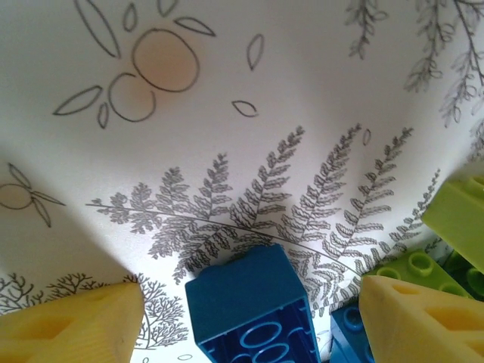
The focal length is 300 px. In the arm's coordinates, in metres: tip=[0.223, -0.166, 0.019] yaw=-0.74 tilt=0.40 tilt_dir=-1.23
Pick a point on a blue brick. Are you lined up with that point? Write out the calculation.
Blue brick: pixel (249, 326)
Where the gripper would land: (250, 289)
Offset right in the picture: about -0.005 m
Offset up in the picture: about 0.002 m
Picture right, in the arm's axes = (cos(yaw), sin(yaw)) = (cos(-0.74), sin(-0.74)) = (0.738, -0.674)
Picture up, in the arm's axes = (-sin(yaw), cos(yaw)) = (0.674, 0.738)
Move = offset right * picture right + offset up * picture up = -0.005 * (0.738, -0.674) + 0.002 * (0.674, 0.738) = (-0.002, 0.005) m
Goal = tip + move = (0.223, -0.166) + (-0.002, 0.005) = (0.221, -0.161) m
Distance to move = sqrt((-0.002)^2 + 0.005^2) = 0.005 m
Lined up (within 0.02 m)? 0.005 < 0.02, so yes
